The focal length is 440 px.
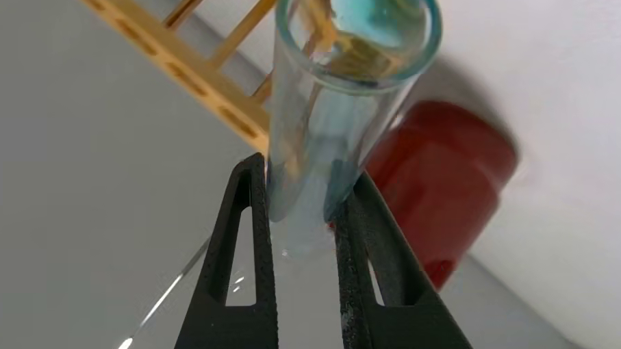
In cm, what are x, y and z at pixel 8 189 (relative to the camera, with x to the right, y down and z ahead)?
(-26.6, 1.3, 36.0)

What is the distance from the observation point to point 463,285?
482 millimetres

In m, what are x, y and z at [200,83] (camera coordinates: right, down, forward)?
(-0.048, -0.040, 0.188)

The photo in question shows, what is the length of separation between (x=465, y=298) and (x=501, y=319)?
0.051 m

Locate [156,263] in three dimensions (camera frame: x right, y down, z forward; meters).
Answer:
(-0.144, 0.083, 0.397)

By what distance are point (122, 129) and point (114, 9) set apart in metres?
0.229

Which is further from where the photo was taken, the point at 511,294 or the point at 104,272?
the point at 511,294

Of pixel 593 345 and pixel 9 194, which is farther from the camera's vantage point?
pixel 593 345

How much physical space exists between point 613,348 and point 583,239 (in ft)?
0.718

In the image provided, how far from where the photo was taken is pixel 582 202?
0.256 m

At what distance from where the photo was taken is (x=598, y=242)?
283 mm

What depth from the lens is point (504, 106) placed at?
226mm

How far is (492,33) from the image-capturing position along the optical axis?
18.9 centimetres

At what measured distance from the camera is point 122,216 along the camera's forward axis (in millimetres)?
388

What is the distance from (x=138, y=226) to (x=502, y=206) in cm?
30.1

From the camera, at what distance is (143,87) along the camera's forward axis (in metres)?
0.389

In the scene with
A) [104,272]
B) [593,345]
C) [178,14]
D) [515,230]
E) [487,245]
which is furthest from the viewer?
[593,345]

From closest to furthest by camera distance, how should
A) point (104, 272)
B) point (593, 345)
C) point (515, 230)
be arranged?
point (515, 230) < point (104, 272) < point (593, 345)

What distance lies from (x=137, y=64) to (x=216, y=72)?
23.8 centimetres

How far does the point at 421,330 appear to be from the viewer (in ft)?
0.255

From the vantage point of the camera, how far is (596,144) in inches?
8.17

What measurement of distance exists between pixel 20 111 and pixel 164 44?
264 millimetres
